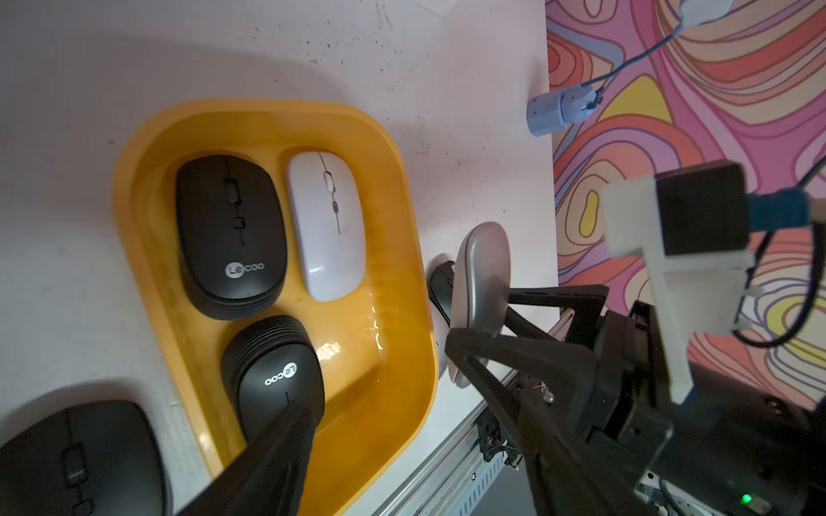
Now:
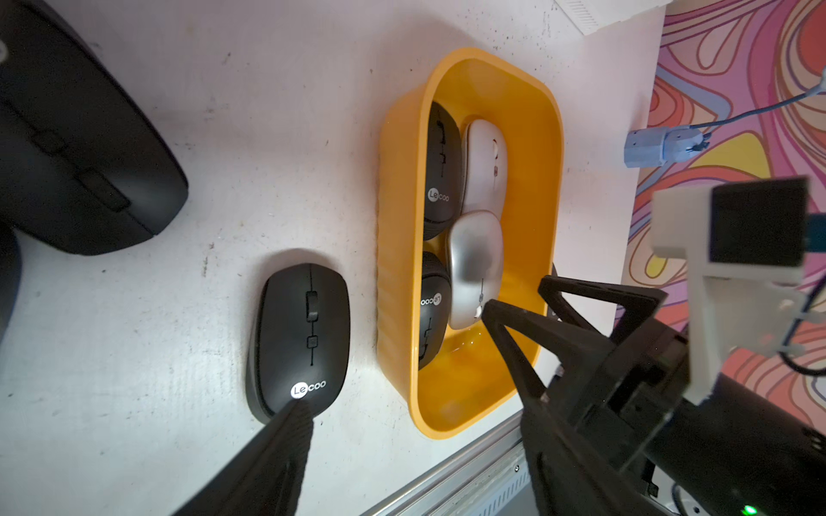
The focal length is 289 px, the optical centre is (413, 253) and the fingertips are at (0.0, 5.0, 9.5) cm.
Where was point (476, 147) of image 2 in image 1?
[303, 187]
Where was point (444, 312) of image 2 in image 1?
[309, 378]
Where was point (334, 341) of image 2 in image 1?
[133, 484]
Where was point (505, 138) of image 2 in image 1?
[347, 163]
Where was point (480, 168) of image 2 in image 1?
[314, 209]
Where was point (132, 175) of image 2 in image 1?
out of view
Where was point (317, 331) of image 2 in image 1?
[89, 492]
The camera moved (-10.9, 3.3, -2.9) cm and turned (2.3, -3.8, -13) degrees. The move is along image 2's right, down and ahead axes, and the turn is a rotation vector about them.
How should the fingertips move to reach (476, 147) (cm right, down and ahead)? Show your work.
Same point in image 1: (303, 187)
Lens distortion: small
Without the rotation = (303, 187) rotated by (-2.3, 3.8, 13) degrees = (341, 180)
Disparity in x = 341 − 476 = -135 px
Pixels from centre = 341 − 413 = -72 px
Depth = (focal length × move right − pixels from centre × move ahead) / disparity = (289 × (-10.9) − (-72) × (-2.9)) / (-135) = (-3150.1 − 208.8) / (-135) = -3358.9 / (-135) = 24.9 cm
Right of the camera ≈ 5.5 cm
Down from the camera ≈ -8.6 cm
Offset = (right, down, depth) − fingertips = (5.5, -8.6, 24.9) − (0.0, 5.0, 9.5) = (5.5, -13.6, 15.4) cm
Is that point where the fingertips would close? no
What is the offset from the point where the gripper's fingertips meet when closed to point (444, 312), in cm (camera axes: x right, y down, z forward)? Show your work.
Same point in image 1: (309, 378)
Lens distortion: small
Without the rotation = (309, 378) rotated by (-2.3, 3.8, 13) degrees = (302, 364)
Disparity in x = 302 − 444 = -142 px
Pixels from centre = 302 − 413 = -111 px
Depth = (focal length × move right − pixels from centre × move ahead) / disparity = (289 × (-10.9) − (-111) × (-2.9)) / (-142) = (-3150.1 − 321.9) / (-142) = -3472 / (-142) = 24.5 cm
Right of the camera ≈ 2.6 cm
Down from the camera ≈ 4.6 cm
Offset = (right, down, depth) − fingertips = (2.6, 4.6, 24.5) − (0.0, 5.0, 9.5) = (2.6, -0.4, 15.0) cm
Is that point where the fingertips would close? no
